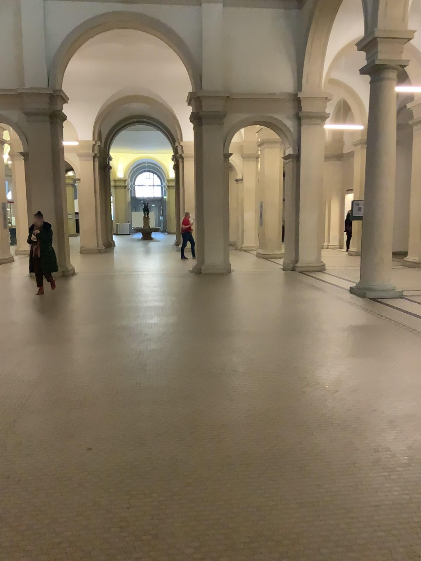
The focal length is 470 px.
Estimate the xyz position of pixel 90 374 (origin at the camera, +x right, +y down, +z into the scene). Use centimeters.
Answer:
(-116, 97, 451)

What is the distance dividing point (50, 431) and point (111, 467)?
28.5 inches

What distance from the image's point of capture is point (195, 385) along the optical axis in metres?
4.24

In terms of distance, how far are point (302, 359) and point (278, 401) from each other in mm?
1104

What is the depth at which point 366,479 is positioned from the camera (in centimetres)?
274

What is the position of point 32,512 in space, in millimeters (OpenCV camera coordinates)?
(-935, 1263, 2465)

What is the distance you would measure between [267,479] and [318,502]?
33 cm

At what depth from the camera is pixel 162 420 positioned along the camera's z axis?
139 inches

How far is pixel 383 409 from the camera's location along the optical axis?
12.1ft

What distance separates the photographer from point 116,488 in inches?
105

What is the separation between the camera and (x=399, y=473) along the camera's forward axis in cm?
282

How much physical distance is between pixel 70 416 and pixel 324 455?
6.30 ft

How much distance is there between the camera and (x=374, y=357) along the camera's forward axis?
4930 millimetres

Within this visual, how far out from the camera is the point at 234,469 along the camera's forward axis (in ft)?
9.39

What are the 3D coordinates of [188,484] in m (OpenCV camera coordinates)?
(-0.12, 1.22, 2.70)

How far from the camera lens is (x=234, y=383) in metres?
4.29
